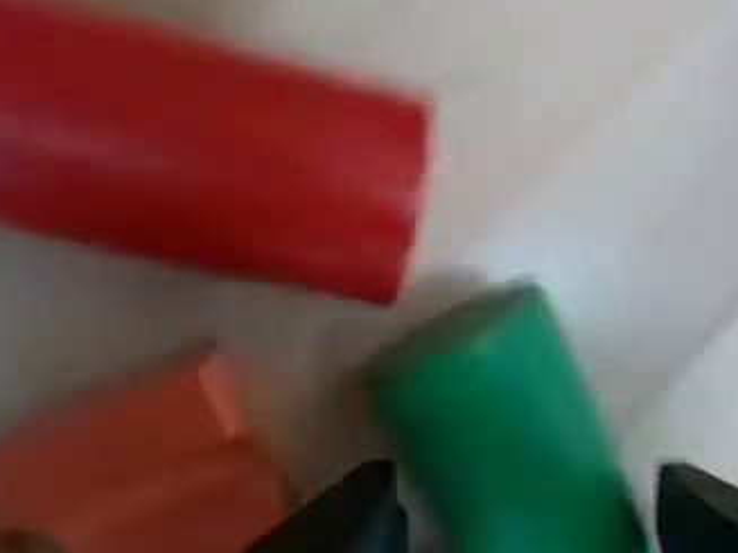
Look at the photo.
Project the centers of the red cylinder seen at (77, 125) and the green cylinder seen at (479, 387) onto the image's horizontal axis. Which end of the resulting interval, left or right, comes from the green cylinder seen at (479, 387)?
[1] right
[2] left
[1] right
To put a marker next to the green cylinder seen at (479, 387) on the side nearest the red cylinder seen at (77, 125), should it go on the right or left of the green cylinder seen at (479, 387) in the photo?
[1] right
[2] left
[2] left
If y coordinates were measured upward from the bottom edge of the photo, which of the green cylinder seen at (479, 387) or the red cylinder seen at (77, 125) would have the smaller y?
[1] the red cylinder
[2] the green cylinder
[2] the green cylinder
